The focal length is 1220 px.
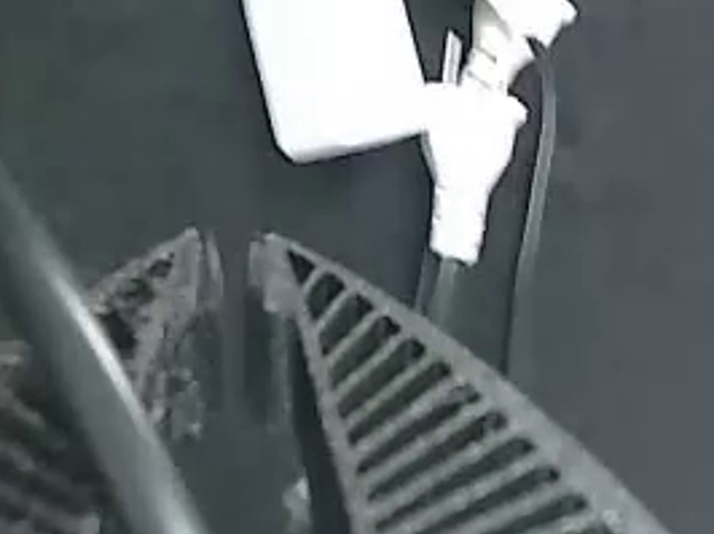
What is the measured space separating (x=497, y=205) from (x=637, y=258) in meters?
0.056

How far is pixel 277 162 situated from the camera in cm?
25.5

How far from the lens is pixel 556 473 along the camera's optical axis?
0.101 meters

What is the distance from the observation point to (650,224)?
1.116ft

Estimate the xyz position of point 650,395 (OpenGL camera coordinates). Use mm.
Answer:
(79, -34, -336)

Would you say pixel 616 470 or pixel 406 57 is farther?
pixel 616 470

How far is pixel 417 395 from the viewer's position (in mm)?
112

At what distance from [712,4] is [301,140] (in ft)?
0.574

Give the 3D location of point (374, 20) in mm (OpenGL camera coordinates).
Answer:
(4, 51, -249)

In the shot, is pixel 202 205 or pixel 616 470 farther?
pixel 616 470

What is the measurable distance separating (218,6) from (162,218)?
0.046 m

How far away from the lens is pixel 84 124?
226 millimetres

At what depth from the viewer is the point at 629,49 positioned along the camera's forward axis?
0.337 meters

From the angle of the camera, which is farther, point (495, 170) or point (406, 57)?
point (495, 170)

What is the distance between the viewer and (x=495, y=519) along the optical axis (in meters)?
0.097

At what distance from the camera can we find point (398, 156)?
0.278m

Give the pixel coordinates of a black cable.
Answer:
(92, 419)

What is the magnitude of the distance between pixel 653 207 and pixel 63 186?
0.180 metres
